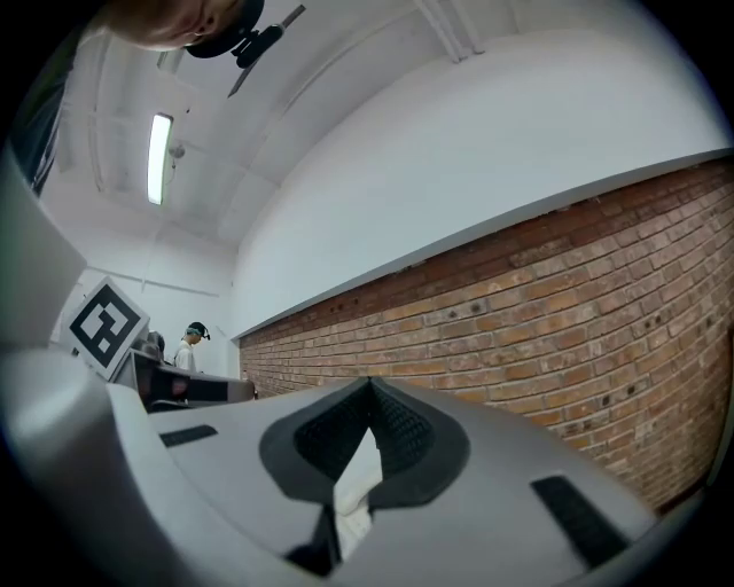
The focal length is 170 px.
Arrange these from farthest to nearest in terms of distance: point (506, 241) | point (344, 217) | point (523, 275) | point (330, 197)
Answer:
1. point (330, 197)
2. point (344, 217)
3. point (506, 241)
4. point (523, 275)

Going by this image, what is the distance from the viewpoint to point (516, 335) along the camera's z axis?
0.45 metres

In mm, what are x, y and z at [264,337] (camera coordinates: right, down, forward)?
(-1106, 474, 1647)

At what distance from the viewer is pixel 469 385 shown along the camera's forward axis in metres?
0.51

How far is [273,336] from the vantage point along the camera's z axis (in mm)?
1499

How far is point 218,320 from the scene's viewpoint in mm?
2319

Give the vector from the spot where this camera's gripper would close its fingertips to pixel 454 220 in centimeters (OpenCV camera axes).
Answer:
(28.8, -29.0, 40.3)

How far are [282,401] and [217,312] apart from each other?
3385 mm

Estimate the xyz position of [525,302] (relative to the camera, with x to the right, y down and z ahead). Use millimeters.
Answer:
(510, 30, 450)

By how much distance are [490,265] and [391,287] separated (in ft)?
1.36

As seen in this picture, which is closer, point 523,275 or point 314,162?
point 523,275

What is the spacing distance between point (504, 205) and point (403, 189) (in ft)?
1.33

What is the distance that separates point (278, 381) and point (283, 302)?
75.2 centimetres

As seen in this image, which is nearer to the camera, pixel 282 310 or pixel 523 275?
pixel 523 275

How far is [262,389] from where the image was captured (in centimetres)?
153.9

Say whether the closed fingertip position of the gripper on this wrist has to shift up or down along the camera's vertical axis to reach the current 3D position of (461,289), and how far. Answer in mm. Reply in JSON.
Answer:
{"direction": "up", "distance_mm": 66}

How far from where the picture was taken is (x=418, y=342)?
0.66m

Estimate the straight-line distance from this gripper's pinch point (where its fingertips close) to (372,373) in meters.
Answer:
0.73

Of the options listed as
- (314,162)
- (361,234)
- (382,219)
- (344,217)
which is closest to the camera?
(382,219)

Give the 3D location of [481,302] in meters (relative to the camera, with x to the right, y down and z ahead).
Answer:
(0.392, 0.032, 0.543)

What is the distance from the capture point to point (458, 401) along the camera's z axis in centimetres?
7.3

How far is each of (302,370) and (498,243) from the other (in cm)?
131.7

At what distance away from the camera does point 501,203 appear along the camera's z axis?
0.42 meters

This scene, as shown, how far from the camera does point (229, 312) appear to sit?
8.181 ft

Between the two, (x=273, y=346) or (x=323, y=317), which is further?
(x=273, y=346)

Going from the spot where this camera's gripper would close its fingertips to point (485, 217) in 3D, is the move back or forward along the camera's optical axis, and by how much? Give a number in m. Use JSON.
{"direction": "forward", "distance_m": 0.341}

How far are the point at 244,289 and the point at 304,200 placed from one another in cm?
147.6
